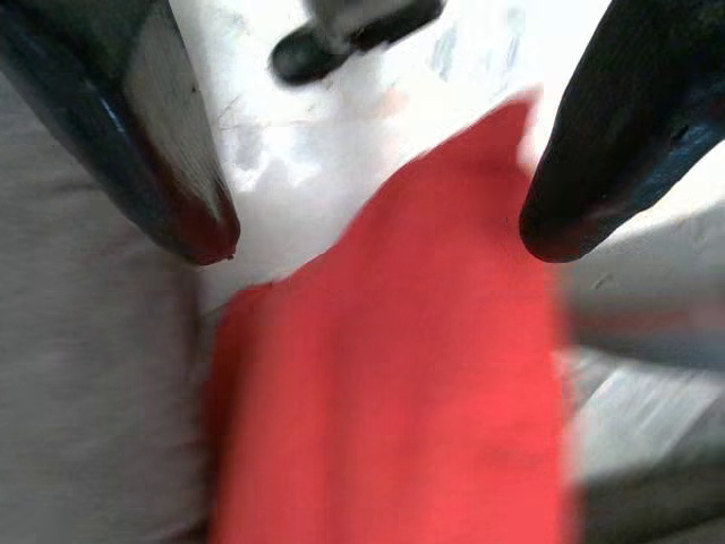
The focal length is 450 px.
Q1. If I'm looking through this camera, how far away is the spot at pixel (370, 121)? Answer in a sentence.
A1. Its depth is about 0.661 metres.

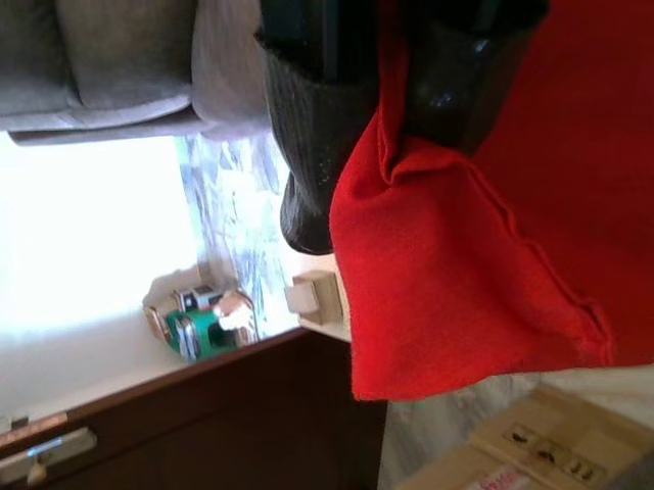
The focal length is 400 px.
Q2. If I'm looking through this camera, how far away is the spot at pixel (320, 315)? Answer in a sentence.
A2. Its depth is about 0.854 metres.

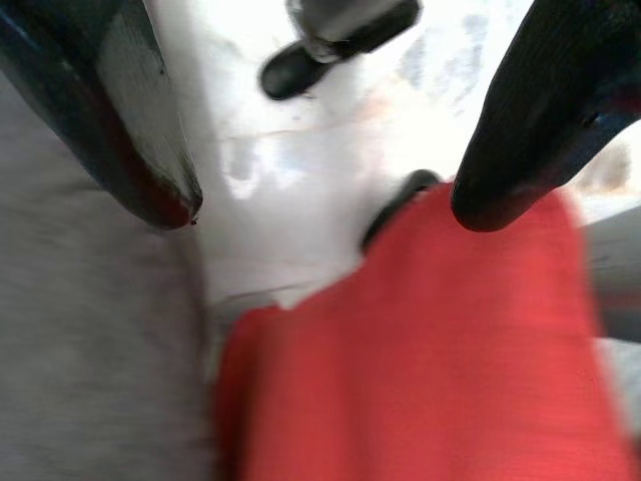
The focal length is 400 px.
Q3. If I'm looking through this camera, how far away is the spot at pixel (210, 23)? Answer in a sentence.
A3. Its depth is about 0.588 metres.

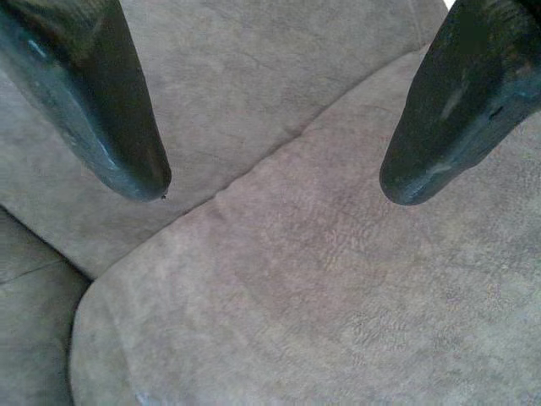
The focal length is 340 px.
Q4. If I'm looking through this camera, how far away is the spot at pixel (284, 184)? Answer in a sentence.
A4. Its depth is about 0.249 metres.

